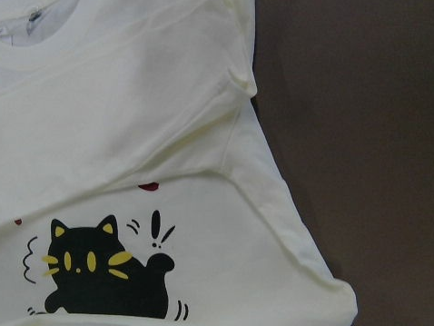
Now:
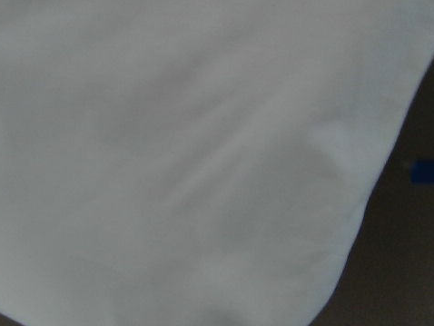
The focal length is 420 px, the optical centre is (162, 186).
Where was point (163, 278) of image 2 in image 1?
out of view
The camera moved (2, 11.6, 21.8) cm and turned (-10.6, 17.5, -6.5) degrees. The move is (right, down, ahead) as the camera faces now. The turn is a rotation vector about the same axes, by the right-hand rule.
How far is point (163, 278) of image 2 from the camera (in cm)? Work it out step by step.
In image 1: out of view, so can't triangulate
Depth ~ 18.3 cm
